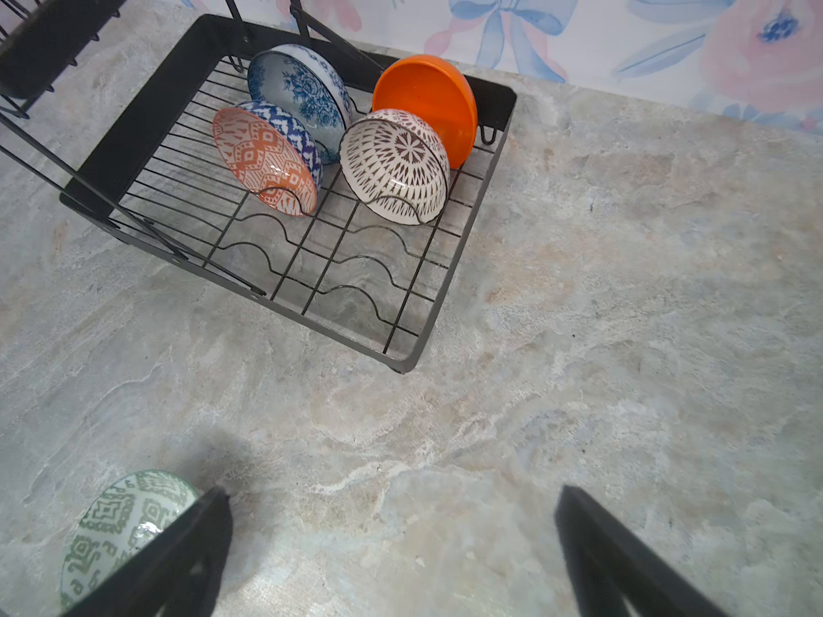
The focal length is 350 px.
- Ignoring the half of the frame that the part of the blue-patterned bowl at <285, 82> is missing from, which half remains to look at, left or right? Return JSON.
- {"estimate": "left"}
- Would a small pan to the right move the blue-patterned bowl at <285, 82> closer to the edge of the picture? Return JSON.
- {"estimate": "yes"}
